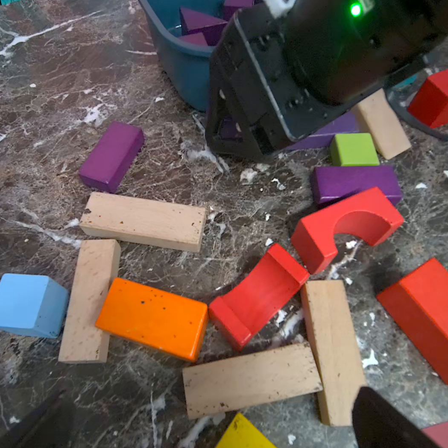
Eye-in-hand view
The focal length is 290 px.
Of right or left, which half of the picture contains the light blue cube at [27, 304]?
left

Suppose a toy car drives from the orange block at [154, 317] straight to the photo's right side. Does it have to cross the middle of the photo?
yes

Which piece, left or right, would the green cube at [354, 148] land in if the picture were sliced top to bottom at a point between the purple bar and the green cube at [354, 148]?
right

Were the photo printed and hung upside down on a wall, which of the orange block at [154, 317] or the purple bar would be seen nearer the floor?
the purple bar

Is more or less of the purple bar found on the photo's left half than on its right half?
more

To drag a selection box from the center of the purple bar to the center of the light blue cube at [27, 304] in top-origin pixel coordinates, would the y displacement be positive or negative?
positive

